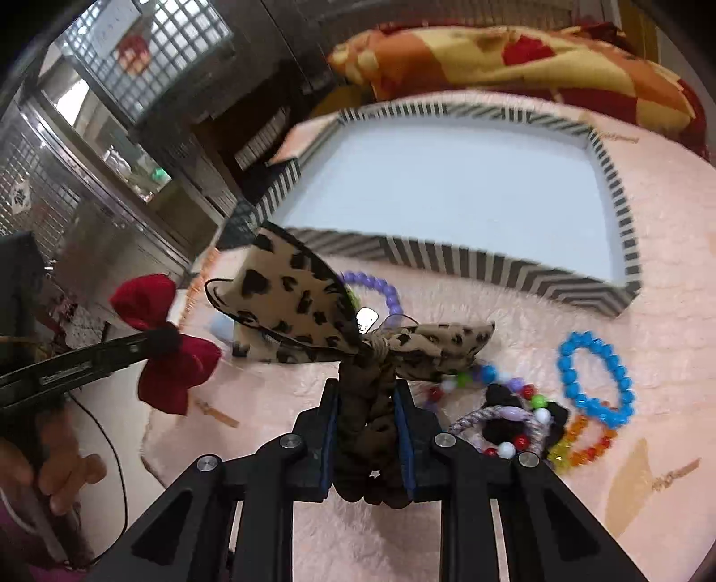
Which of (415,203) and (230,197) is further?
(230,197)

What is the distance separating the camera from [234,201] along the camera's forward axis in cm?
106.7

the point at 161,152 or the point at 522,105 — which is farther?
the point at 161,152

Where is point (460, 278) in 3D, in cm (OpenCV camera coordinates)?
(7.0, -2.7, 18.4)

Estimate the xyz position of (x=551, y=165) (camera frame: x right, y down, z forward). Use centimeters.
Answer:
(19.2, -15.2, 19.7)

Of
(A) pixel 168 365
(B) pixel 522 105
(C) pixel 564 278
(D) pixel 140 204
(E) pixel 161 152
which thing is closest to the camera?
(C) pixel 564 278

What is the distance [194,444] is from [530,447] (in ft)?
0.854

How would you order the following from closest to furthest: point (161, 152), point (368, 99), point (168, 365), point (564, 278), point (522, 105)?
point (564, 278), point (168, 365), point (522, 105), point (368, 99), point (161, 152)

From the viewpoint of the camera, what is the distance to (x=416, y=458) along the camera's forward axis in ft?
0.233

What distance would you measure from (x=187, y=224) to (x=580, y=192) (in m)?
2.196

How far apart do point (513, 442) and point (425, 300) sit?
0.110 m

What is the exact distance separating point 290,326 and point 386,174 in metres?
0.233

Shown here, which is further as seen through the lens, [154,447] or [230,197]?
[230,197]

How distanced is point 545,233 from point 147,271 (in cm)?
219.8

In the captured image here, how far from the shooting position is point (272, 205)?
0.858ft

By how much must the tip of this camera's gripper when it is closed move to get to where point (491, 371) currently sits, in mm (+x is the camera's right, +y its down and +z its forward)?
(76, -4, 19)

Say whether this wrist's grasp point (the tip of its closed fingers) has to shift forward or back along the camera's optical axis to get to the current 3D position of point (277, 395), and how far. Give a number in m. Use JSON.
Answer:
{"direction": "forward", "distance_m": 0.066}

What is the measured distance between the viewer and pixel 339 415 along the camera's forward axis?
0.345ft

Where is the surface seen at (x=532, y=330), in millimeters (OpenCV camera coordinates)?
(110, 9, 153)

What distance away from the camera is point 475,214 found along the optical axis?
0.202m

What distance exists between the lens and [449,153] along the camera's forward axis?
24.5 cm

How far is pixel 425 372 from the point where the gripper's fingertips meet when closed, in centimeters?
3.3

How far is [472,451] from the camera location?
0.228 ft

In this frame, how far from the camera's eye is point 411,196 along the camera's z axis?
0.233 m

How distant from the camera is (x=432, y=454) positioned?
72mm

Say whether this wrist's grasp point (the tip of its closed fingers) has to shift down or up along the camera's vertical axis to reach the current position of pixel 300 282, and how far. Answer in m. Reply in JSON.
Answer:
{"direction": "up", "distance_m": 0.047}

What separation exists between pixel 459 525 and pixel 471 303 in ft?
0.495
